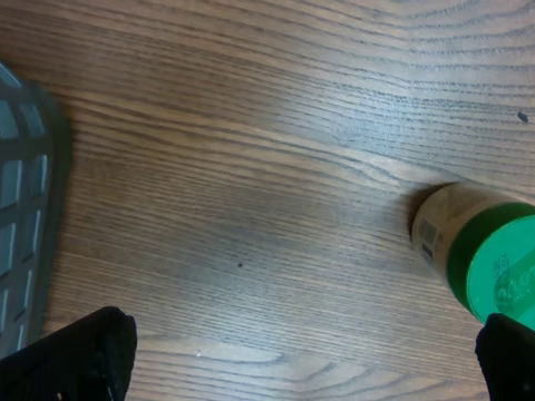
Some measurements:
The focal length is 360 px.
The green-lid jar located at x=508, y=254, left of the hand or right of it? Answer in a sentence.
Horizontally, the green-lid jar located at x=508, y=254 is offset from the gripper to the right.
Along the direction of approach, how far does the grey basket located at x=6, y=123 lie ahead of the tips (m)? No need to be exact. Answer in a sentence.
Moving straight along its axis, the tool tip reaches the level of the grey basket located at x=6, y=123 after 0.09 m.
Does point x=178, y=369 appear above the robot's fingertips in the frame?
No.
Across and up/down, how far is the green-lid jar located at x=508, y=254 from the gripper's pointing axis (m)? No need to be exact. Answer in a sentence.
The alignment correction needed for the green-lid jar located at x=508, y=254 in the end effector's frame is 0.10 m right and 0.03 m down.
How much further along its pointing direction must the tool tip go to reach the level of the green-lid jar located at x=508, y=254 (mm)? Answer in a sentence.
For the fingertips to be even with the green-lid jar located at x=508, y=254, the arm must advance 76 mm.
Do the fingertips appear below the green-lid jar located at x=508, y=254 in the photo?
Yes.
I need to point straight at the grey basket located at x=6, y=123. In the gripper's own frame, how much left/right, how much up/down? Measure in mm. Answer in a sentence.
The in-plane displacement from the gripper axis to the grey basket located at x=6, y=123 amounts to 131 mm left and 33 mm up.
